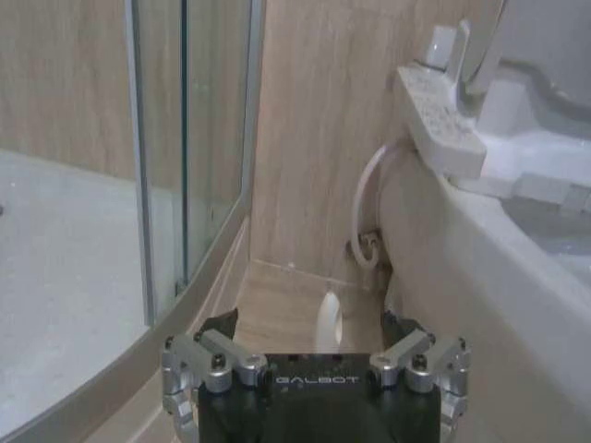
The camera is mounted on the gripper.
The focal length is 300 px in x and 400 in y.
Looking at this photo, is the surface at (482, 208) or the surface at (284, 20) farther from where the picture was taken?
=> the surface at (284, 20)
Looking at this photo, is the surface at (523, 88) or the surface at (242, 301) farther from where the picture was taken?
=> the surface at (242, 301)
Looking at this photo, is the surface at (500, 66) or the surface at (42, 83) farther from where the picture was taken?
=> the surface at (42, 83)
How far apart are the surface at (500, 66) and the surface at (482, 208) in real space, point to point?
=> 169 millimetres
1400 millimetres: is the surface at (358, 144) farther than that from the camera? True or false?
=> false
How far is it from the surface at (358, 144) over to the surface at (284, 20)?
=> 277 millimetres
